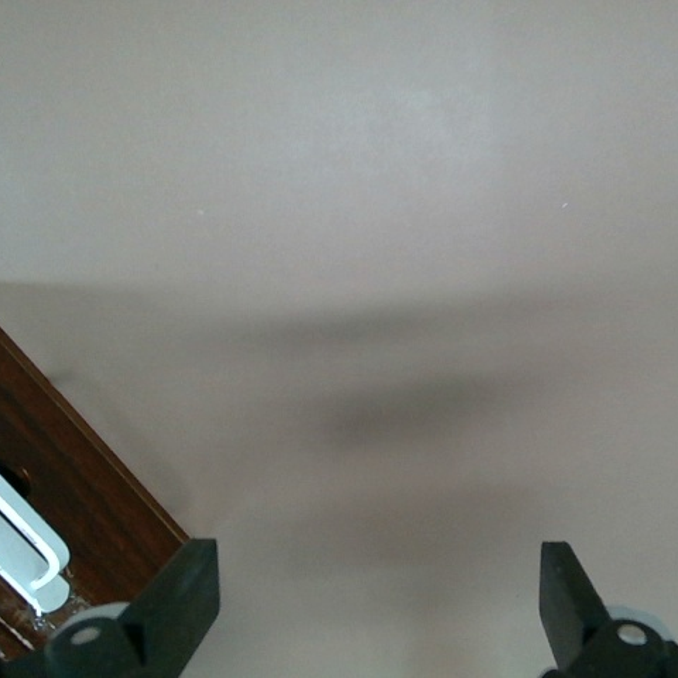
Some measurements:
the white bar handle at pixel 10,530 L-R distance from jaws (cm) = left by 28.5
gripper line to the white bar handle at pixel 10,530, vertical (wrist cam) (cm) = down by 12.1
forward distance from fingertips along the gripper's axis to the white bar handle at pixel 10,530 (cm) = 22.1
